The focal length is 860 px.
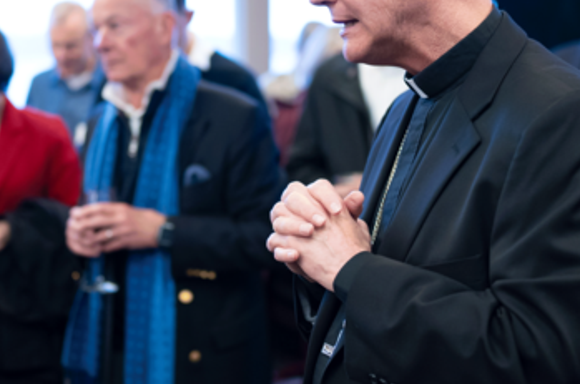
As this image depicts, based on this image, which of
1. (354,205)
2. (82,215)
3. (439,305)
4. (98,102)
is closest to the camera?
(439,305)

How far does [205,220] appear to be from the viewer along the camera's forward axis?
2.29 m

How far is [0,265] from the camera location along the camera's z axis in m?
2.48

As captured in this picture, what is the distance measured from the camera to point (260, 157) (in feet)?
7.84

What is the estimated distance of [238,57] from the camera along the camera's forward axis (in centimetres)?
751

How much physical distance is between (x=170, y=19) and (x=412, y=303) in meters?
1.55

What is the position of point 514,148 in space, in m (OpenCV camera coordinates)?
(0.28, -0.06, 1.12)

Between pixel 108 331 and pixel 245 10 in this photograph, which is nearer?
pixel 108 331

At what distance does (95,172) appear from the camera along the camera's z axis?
242 centimetres

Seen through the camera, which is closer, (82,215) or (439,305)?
(439,305)

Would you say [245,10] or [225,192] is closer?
[225,192]

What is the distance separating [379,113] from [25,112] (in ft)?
3.86

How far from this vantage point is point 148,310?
230cm

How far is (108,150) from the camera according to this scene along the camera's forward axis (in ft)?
7.91

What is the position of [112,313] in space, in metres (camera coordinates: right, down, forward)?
(-0.49, 0.33, 2.34)

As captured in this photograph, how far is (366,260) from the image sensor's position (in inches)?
45.3

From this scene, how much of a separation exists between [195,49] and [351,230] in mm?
2255

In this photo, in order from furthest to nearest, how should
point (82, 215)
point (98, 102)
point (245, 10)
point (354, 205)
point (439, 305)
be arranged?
point (245, 10), point (98, 102), point (82, 215), point (354, 205), point (439, 305)

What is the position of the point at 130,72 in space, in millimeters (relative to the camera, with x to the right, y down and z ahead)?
(-436, -327, 2324)

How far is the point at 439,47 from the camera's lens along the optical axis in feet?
4.14

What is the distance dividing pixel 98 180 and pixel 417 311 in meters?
1.49

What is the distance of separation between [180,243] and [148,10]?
65 centimetres

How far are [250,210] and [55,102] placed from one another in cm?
253
